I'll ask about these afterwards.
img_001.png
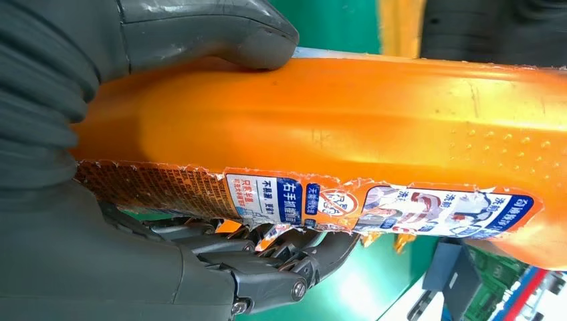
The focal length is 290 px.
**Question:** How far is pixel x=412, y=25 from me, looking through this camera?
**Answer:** 14.7 in

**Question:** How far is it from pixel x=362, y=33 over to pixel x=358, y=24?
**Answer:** 0.5 in

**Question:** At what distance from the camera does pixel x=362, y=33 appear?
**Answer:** 13.3 in

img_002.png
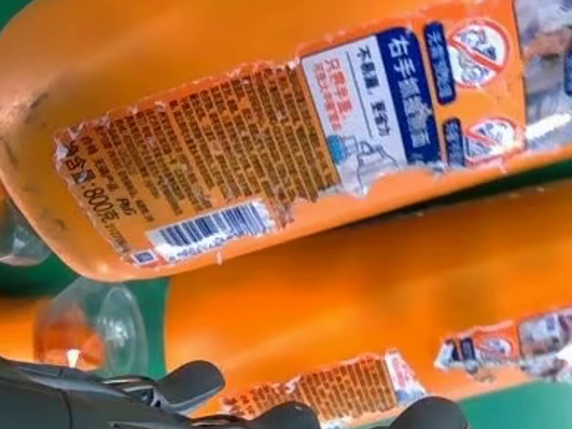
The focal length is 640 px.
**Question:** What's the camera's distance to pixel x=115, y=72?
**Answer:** 5.7 in

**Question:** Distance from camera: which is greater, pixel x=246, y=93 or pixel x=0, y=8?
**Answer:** Pixel x=0, y=8

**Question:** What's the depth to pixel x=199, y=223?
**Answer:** 6.6 in

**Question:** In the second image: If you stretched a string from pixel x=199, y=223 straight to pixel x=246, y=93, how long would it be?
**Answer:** 1.6 in

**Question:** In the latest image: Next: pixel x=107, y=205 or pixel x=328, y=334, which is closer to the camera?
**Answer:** Pixel x=107, y=205

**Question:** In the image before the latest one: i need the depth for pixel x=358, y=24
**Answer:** 13.0 in

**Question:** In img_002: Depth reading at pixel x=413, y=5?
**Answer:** 5.5 in

